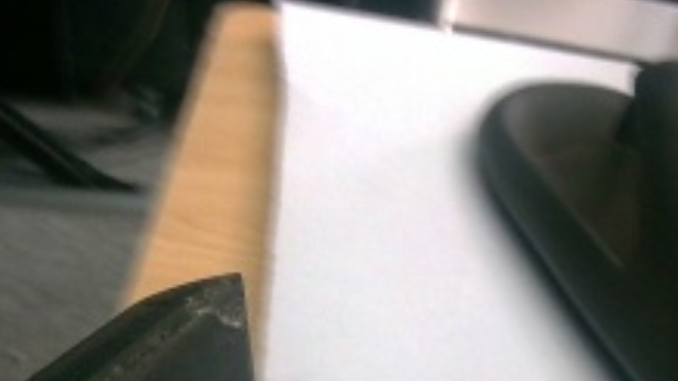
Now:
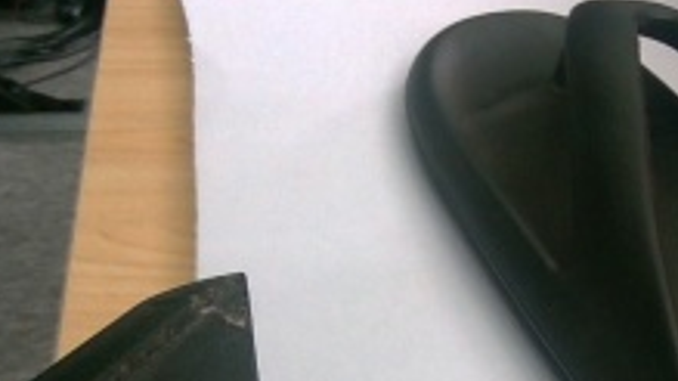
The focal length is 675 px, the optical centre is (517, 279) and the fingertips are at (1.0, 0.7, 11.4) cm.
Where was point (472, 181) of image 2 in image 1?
[540, 197]
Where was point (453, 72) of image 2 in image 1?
[525, 121]
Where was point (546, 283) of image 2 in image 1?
[609, 278]
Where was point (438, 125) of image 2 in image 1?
[510, 154]
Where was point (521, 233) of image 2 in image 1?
[587, 237]
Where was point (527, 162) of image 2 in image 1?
[591, 194]
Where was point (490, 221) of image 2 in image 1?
[553, 230]
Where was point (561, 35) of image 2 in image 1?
[623, 106]
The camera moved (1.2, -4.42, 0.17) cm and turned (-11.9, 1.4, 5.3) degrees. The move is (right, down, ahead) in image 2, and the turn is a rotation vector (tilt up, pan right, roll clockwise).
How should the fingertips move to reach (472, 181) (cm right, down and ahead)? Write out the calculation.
In image 1: (540, 197)
Lens distortion: small
With the camera's turn undone = (540, 197) rotated by (11.9, -1.4, -5.3) degrees = (509, 48)
Parallax in y = 48 − 181 = -133 px
Pixels from centre = 48 − 279 = -231 px
Depth = (focal length × move down − pixels from centre × move ahead) ÷ parallax = (675 × (-4.42) − (-231) × 0.17) ÷ (-133) = (-2983.5 − (-39.27)) ÷ (-133) = -2944.23 ÷ (-133) = 22.1 cm
Right of the camera = (x − centre x) × depth ÷ focal length = (472 − 517) × 22.1 ÷ 675 = -1.5 cm
Down from the camera = (y − centre y) × depth ÷ focal length = (181 − 279) × 22.1 ÷ 675 = -3.2 cm
Offset = (right, down, depth) − fingertips = (-1.5, -3.2, 22.1) − (1.0, 0.7, 11.4) = (-2.5, -3.9, 10.7) cm
Between the fingers? no
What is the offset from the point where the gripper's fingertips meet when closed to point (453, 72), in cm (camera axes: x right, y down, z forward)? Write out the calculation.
In image 1: (525, 121)
Lens distortion: small
With the camera's turn undone = (525, 121) rotated by (11.9, -1.4, -5.3) degrees = (486, -36)
Parallax in y = -36 − 72 = -108 px
Pixels from centre = -36 − 279 = -315 px
Depth = (focal length × move down − pixels from centre × move ahead) ÷ parallax = (675 × (-4.42) − (-315) × 0.17) ÷ (-108) = (-2983.5 − (-53.55)) ÷ (-108) = -2929.95 ÷ (-108) = 27.1 cm
Right of the camera = (x − centre x) × depth ÷ focal length = (453 − 517) × 27.1 ÷ 675 = -2.6 cm
Down from the camera = (y − centre y) × depth ÷ focal length = (72 − 279) × 27.1 ÷ 675 = -8.3 cm
Offset = (right, down, depth) − fingertips = (-2.6, -8.3, 27.1) − (1.0, 0.7, 11.4) = (-3.6, -9.0, 15.7) cm
Between the fingers? no
